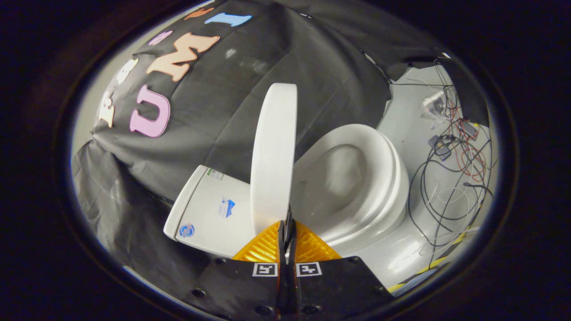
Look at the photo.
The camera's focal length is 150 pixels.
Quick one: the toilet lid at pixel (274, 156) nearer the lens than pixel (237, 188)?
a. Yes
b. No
a
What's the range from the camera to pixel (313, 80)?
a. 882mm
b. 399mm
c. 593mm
c
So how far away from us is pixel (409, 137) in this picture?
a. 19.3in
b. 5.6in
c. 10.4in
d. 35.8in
a
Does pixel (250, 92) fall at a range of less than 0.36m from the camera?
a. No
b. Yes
a
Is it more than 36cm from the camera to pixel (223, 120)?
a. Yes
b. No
a
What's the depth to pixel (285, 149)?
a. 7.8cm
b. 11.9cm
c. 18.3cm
b
